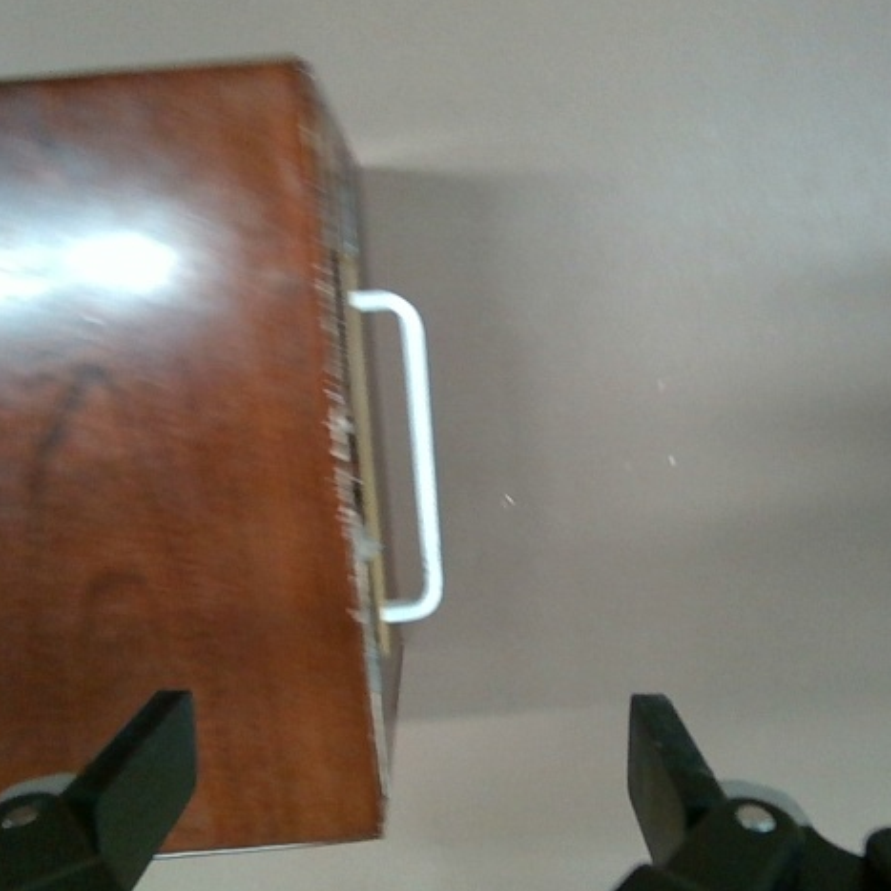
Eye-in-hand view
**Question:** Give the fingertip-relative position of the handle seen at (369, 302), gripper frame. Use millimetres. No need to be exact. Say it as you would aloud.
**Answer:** left thirty-three millimetres, up one hundred nineteen millimetres, forward two hundred eight millimetres

